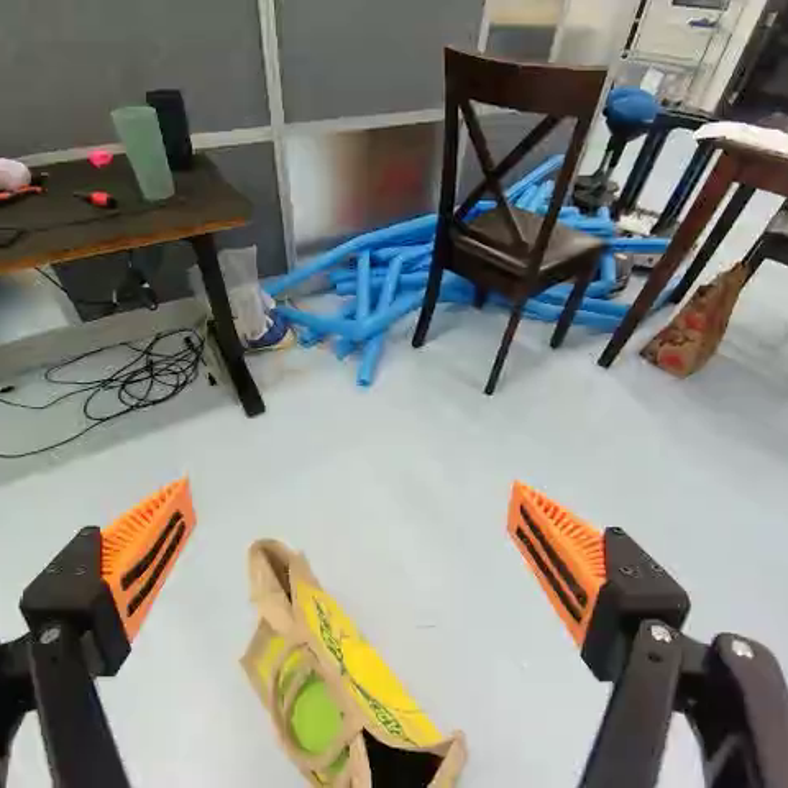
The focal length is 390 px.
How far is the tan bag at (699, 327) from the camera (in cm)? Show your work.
True size ≈ 48.0 cm
Endpoints: (661, 369), (748, 276)
Size in pixels = √((748 − 661)² + (369 − 276)²) = 127 px
Depth = focal length × true size / size in pixels = 390 × 48.0 / 127 = 147.4 cm
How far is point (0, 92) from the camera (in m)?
0.94
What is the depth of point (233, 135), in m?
1.24
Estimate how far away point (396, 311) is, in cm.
154.8
